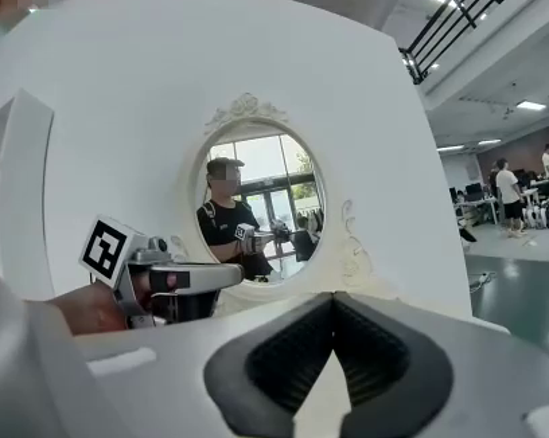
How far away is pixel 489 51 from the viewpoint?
0.920m

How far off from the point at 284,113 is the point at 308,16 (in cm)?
63.0

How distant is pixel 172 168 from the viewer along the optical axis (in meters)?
0.672

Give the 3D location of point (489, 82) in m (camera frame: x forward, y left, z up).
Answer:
(1.328, -2.733, 1.799)

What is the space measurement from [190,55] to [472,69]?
2.890m

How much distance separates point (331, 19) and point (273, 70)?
516mm

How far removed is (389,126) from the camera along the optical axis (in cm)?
69.4

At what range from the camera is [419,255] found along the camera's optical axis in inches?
26.14

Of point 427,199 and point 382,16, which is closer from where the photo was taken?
point 427,199

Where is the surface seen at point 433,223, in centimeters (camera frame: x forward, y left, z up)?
(67.4, -64.9, -3.8)

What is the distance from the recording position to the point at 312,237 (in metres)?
0.704

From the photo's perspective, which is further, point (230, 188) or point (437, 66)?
point (437, 66)

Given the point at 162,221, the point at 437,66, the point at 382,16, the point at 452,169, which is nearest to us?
the point at 162,221

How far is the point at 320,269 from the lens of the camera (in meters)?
0.661

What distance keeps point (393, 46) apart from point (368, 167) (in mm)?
790

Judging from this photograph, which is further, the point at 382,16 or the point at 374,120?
the point at 382,16

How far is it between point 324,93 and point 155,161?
2.198ft

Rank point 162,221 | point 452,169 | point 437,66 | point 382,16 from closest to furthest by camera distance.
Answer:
point 162,221
point 437,66
point 382,16
point 452,169

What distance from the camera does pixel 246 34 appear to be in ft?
2.305

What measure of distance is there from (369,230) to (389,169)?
0.259 m

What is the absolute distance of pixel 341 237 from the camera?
2.171 feet

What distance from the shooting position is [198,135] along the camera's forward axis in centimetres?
67.9

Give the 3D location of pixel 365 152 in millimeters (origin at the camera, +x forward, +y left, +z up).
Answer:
(683, -335, 251)
